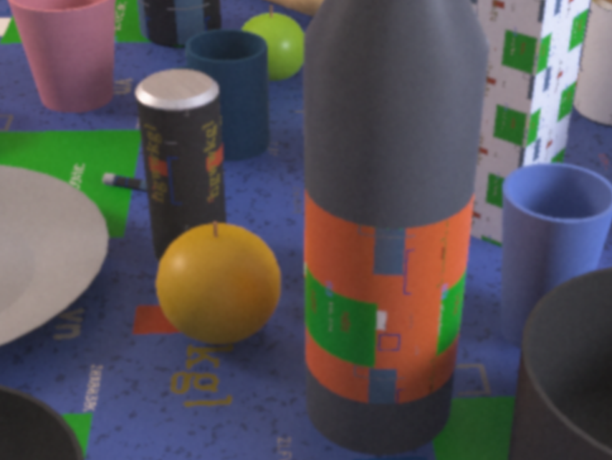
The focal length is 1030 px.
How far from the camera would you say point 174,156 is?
675 mm

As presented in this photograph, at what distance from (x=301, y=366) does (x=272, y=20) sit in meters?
0.420

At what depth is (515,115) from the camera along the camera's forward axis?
0.697 m

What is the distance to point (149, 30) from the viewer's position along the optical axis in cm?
104.8

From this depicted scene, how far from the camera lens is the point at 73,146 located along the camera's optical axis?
34.80 inches

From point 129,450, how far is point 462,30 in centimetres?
30.1

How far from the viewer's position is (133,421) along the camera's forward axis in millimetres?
607

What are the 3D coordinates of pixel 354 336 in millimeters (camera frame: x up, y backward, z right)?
(-56, -538, 26)

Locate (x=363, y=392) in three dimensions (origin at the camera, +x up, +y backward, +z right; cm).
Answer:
(-8.9, -55.7, 3.1)

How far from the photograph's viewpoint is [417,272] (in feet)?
1.680

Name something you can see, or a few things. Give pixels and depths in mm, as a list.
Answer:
- cup (548, 240): 597 mm
- mug (235, 86): 827 mm

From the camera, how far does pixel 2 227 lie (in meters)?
0.773

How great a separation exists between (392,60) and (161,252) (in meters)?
0.319

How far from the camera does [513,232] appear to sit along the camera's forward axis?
613 mm

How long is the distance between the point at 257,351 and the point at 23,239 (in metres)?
0.213
